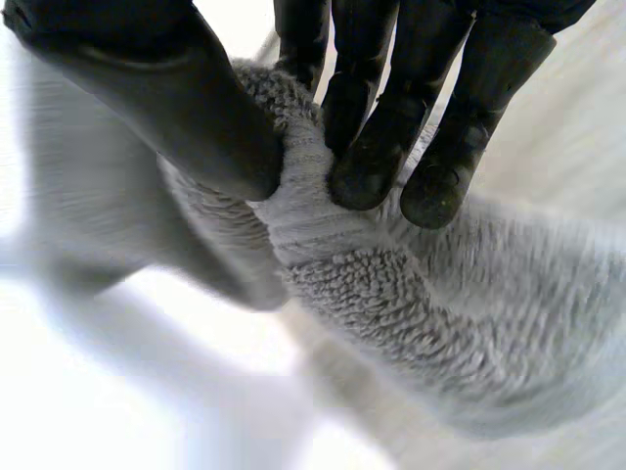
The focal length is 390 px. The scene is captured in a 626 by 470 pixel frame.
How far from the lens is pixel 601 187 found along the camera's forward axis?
1.501 feet

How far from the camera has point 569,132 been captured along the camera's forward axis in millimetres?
489

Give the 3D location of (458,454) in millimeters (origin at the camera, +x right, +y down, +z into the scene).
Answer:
(186, 279, 479)

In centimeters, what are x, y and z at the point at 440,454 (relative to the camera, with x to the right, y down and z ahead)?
(16.8, 28.6, 49.0)

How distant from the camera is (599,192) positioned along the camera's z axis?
0.458 metres

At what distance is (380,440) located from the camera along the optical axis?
534 millimetres

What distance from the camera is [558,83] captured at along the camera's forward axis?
508 millimetres

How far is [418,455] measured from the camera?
503 mm

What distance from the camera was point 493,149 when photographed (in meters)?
0.537

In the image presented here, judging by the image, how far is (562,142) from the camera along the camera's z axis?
49.1 centimetres

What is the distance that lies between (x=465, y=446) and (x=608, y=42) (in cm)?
54.0

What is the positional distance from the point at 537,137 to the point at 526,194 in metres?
0.079

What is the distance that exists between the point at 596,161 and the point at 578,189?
0.130ft
